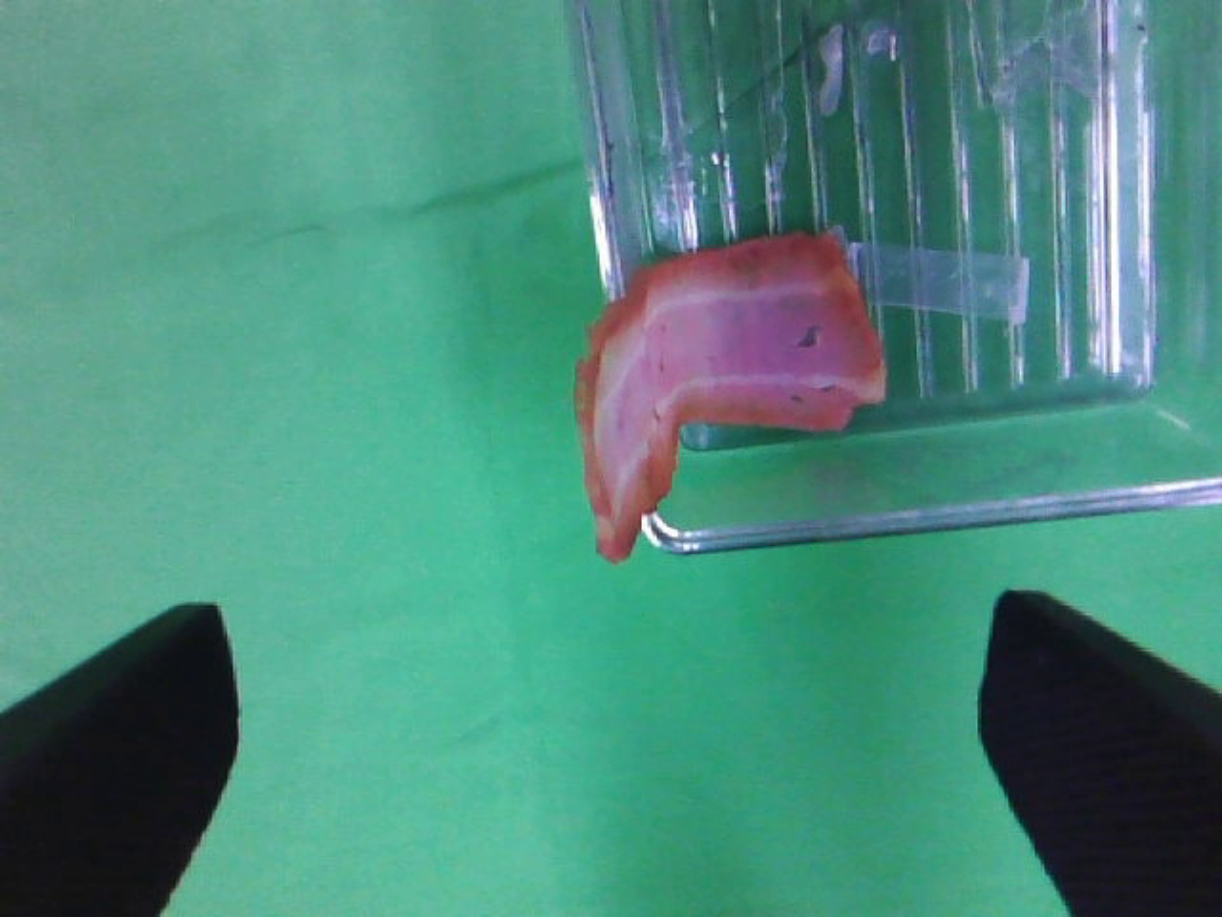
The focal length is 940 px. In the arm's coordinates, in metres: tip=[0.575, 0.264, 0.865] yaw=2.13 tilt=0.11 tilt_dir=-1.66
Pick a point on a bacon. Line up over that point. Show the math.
Bacon: pixel (749, 333)
Where the gripper would land: (623, 532)
Error right in the image ~ 0.026 m
Error up in the image ~ 0.018 m
Image right, in the arm's axes = (cos(yaw), sin(yaw)) = (cos(2.13), sin(2.13)) = (-0.531, 0.848)
Image up, in the arm's axes = (-sin(yaw), cos(yaw)) = (-0.848, -0.531)
Move = error right * image right + error up * image up = 0.026 * (-0.531, 0.848) + 0.018 * (-0.848, -0.531) = (-0.029, 0.012) m
Target = tip + move = (0.575, 0.264) + (-0.029, 0.012) = (0.546, 0.276) m
Length of the move = sqrt((-0.029)**2 + 0.012**2) = 0.031 m
Already lined up (within 0.02 m)? 0.031 >= 0.02, so no
